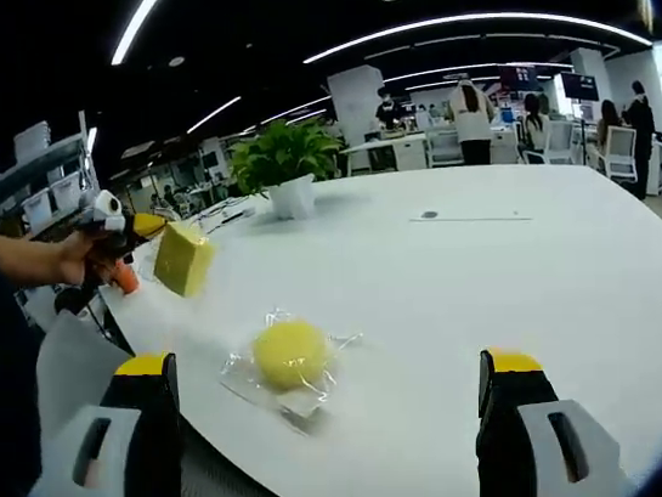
Prompt: Would you say the surface at x=177, y=355 is behind the potted plant, depth-wise, from the camera's view? Answer yes or no.
Response: No.

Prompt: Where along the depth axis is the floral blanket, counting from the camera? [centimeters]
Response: Not in frame.

Prompt: which of the surface at x=453, y=176 and the surface at x=343, y=44 does the camera see from farther away
Response: surface at x=343, y=44

Prompt: Which of the surface at x=261, y=145 and the surface at x=352, y=312 is at the front, depth-wise?
Response: surface at x=352, y=312

